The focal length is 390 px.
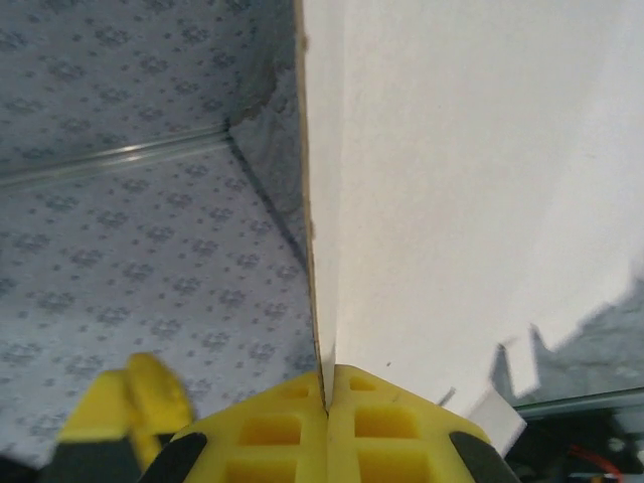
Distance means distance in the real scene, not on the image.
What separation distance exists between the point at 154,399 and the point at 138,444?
0.03 metres

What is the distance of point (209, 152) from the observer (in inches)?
34.89

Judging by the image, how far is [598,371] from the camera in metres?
0.42

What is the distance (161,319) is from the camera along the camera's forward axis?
26.85 inches

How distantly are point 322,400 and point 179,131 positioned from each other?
85.9cm

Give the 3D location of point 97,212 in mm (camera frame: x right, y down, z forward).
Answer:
(-419, -54, 723)

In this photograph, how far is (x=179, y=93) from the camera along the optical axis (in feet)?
2.42

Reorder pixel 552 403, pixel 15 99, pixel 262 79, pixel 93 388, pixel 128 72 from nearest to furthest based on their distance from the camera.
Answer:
pixel 93 388 < pixel 552 403 < pixel 15 99 < pixel 128 72 < pixel 262 79

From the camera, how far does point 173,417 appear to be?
248 mm

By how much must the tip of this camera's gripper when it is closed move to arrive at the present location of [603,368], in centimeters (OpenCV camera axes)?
(29.7, 10.0, 32.1)

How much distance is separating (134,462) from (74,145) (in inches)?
27.03

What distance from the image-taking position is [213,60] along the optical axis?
715 mm

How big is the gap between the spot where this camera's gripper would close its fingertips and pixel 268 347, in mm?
669

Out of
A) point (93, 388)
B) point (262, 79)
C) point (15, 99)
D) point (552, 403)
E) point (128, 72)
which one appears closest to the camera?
point (93, 388)

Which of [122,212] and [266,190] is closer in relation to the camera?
[122,212]

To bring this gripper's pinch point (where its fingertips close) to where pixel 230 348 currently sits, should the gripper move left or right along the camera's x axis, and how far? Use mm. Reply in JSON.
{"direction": "left", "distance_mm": 167}

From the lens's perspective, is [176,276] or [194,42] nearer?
[194,42]

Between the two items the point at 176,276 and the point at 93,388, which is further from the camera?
the point at 176,276

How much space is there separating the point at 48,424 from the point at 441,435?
0.68 meters

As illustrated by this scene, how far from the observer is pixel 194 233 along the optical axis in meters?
0.78

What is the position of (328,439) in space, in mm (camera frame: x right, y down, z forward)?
(1, 32, 62)

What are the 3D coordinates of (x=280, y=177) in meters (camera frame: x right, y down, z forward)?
(-0.085, -0.126, 0.773)

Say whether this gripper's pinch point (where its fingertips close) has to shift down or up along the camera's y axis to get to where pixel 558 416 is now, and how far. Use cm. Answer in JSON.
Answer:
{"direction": "down", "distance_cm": 17.5}

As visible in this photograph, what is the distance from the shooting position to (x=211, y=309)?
72.6 centimetres

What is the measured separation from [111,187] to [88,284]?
0.657 ft

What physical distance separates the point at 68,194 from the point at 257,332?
1.410ft

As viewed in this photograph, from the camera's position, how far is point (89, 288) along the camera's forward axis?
658 millimetres
